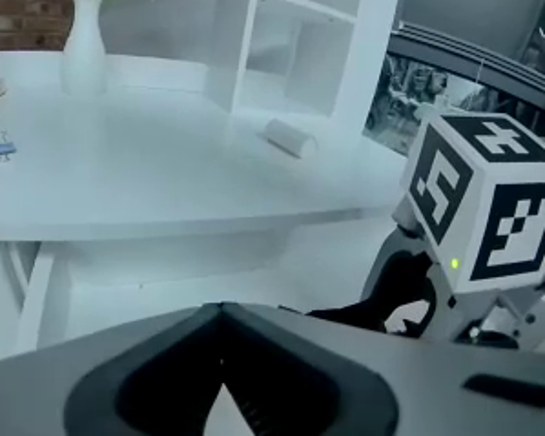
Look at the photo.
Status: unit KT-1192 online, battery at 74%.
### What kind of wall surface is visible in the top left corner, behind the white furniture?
A brick wall

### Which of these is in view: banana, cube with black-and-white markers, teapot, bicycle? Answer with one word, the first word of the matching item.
Cube

### Tell me the distance between the camera and the small blue clip located at x=0, y=150. In millimetres, please.
193 mm

### Estimate how far the spot at x=61, y=26 lies from the spot at x=203, y=20 in the physical scene. In millimetres, please.
549 mm

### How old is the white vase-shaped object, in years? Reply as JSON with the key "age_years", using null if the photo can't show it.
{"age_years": null}

### How far is the spot at x=84, y=265 from me, looking through this camera in millimetres?
242 mm

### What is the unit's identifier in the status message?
KT-1192

